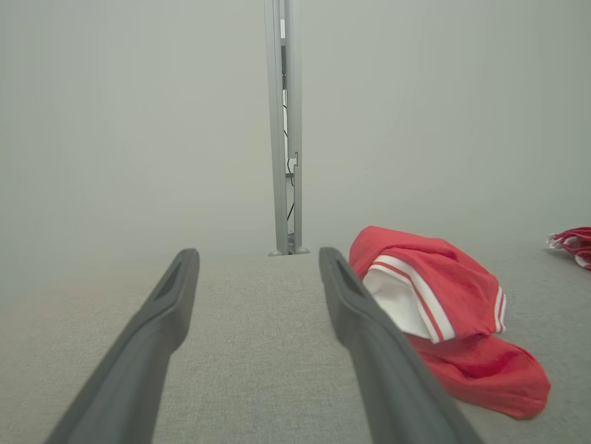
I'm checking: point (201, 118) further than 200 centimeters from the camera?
no
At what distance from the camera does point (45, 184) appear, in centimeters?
Roughly 69.0 centimeters.
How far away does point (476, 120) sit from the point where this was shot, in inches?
About 31.2 inches from the camera.
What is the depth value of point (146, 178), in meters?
Roughly 0.725 meters.
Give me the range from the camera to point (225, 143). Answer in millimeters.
It's about 728 millimeters away.
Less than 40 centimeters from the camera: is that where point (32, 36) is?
no
